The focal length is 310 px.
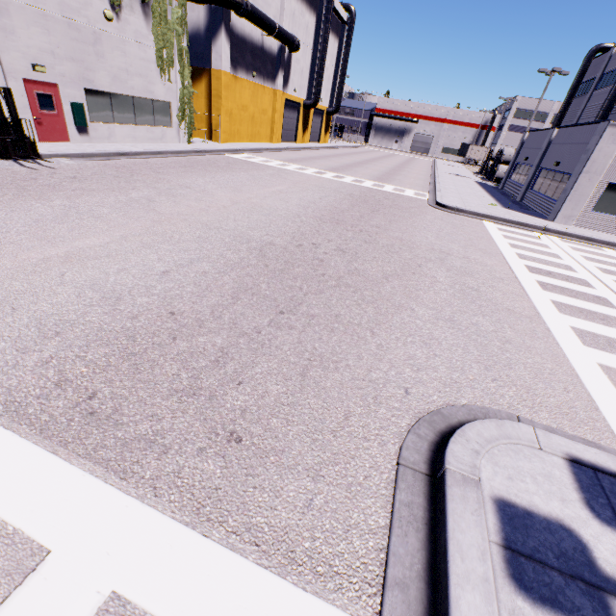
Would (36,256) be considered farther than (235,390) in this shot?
Yes

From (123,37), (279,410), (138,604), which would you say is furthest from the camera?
(123,37)

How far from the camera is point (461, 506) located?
8.94 feet

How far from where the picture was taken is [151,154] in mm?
16969

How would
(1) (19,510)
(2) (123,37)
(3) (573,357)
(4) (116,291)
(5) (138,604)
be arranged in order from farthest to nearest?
(2) (123,37)
(3) (573,357)
(4) (116,291)
(1) (19,510)
(5) (138,604)

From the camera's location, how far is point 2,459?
2.75 metres

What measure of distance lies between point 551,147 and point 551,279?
18450mm

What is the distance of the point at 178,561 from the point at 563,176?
24.9 meters

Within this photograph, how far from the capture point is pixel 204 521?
258 centimetres

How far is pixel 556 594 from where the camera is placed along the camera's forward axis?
2297 millimetres

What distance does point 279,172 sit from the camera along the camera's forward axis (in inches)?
750

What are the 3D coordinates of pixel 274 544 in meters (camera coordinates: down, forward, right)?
(1.93, 2.52, -0.27)

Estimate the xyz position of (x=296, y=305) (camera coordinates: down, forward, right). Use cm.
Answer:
(-5, 580, -21)

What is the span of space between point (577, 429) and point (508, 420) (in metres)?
1.05

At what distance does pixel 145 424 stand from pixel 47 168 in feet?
42.9

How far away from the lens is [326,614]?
221cm

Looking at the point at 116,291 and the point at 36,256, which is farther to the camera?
the point at 36,256

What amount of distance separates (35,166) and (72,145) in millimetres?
4300

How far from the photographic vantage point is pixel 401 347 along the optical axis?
5152 millimetres

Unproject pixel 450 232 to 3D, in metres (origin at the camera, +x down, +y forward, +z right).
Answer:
(-3.10, 12.63, 5.86)

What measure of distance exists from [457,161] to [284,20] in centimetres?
6104

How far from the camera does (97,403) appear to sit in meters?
3.38

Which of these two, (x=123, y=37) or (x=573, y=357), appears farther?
(x=123, y=37)
